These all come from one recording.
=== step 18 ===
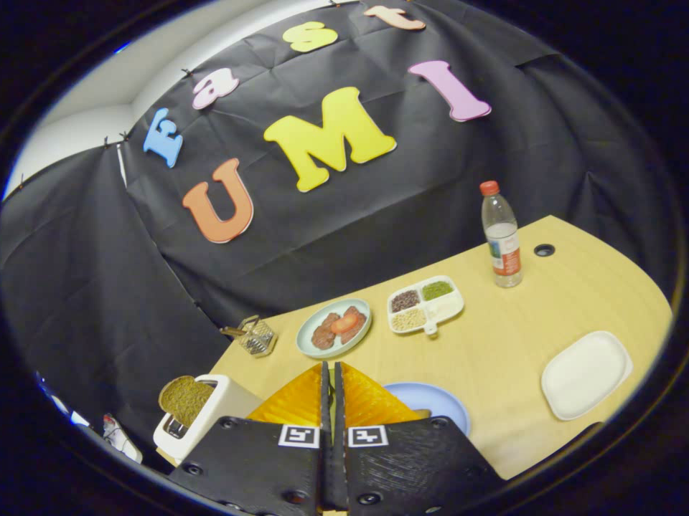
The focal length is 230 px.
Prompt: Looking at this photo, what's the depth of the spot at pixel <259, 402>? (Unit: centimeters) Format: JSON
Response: {"estimate_cm": 26.0}

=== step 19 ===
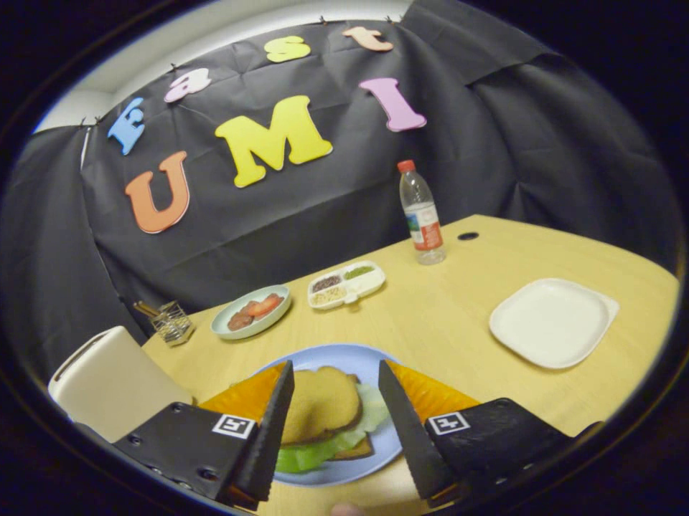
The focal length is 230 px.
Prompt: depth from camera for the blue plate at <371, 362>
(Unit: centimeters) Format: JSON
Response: {"estimate_cm": 21.4}

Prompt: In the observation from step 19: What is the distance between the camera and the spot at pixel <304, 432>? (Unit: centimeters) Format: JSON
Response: {"estimate_cm": 11.9}

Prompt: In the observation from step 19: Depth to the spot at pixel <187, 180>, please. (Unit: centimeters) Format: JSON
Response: {"estimate_cm": 65.9}

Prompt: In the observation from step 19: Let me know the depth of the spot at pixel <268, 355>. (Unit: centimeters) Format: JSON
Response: {"estimate_cm": 31.6}

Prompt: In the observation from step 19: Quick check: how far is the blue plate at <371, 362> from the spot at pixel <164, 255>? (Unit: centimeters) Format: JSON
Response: {"estimate_cm": 85.8}

